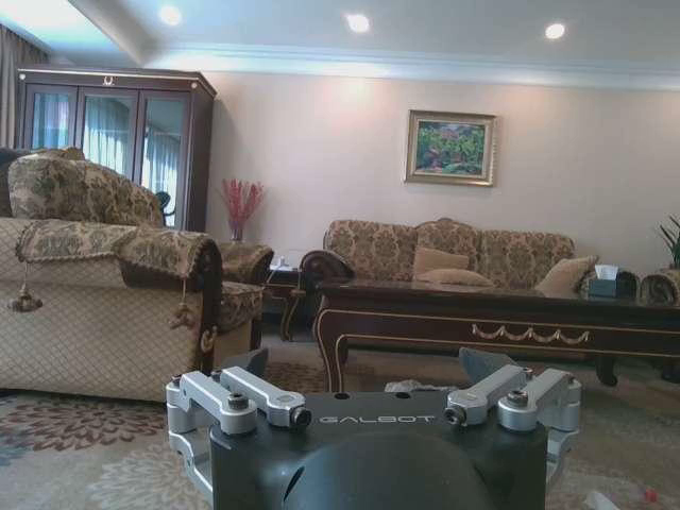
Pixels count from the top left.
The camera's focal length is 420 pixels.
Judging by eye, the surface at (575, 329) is 1.64 metres from the camera.
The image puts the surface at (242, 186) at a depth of 3.81 metres.
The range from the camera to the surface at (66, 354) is 1.51 metres.
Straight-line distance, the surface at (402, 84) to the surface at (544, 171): 1.51 metres.
